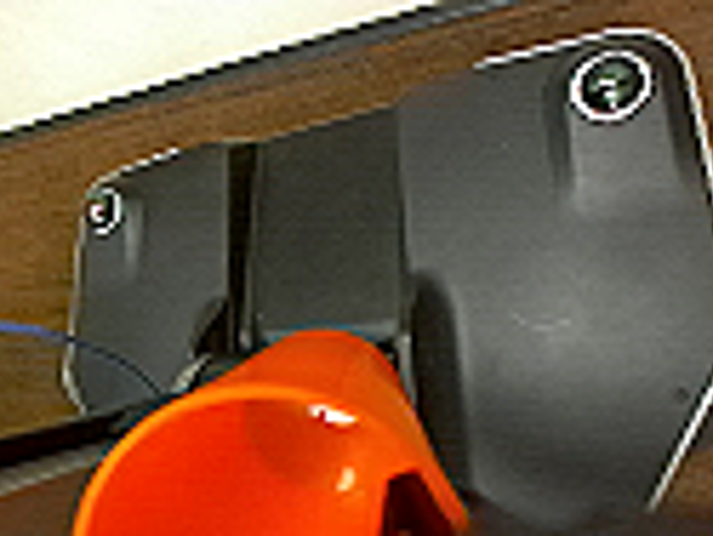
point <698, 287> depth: 364 millimeters
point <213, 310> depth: 520 millimeters
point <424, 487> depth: 108 millimeters
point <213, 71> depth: 849 millimeters
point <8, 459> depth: 239 millimeters
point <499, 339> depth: 406 millimeters
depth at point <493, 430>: 392 millimeters
